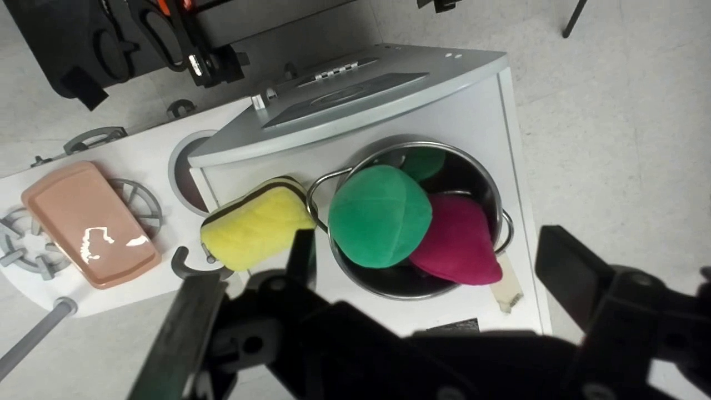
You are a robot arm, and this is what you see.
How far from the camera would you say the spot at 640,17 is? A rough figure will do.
It's about 1.00 m away.
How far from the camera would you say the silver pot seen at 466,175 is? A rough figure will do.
It's about 0.29 m away.
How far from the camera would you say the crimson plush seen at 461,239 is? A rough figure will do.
It's about 0.27 m away.
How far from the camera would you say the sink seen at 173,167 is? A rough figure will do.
It's about 0.70 m away.
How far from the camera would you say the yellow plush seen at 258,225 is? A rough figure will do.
It's about 0.28 m away.
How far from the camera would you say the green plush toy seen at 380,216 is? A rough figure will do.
It's about 0.23 m away.
